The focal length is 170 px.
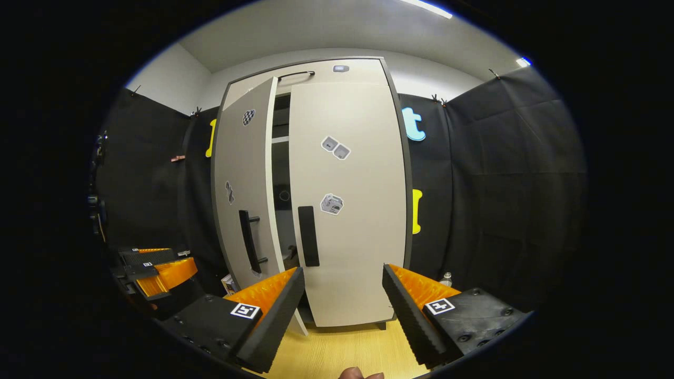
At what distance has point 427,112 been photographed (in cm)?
97.8

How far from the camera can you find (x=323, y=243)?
1.144 ft

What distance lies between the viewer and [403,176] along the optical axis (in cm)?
35.8

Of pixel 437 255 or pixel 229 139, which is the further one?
pixel 437 255

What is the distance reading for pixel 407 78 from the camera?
3.260 feet

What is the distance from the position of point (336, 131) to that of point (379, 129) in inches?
3.93

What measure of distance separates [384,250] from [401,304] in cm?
29.3

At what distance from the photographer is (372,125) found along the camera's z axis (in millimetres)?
351

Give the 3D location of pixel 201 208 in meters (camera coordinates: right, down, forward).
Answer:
(-0.930, 0.116, 0.870)

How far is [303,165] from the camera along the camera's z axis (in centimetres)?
33.9

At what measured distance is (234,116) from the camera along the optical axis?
31.7 centimetres

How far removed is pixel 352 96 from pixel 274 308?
1.460 ft

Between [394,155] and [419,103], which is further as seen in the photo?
[419,103]

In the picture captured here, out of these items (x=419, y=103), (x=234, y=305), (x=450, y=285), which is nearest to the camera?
(x=234, y=305)

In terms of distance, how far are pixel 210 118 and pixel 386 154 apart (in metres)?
1.329

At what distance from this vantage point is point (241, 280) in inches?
13.98

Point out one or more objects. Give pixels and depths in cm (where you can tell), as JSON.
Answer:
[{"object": "black handle", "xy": [307, 236]}, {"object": "tall pale shoe cabinet", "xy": [337, 68], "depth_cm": 36.1}]

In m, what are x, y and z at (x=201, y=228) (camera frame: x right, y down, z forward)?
(-0.948, 0.271, 0.861)
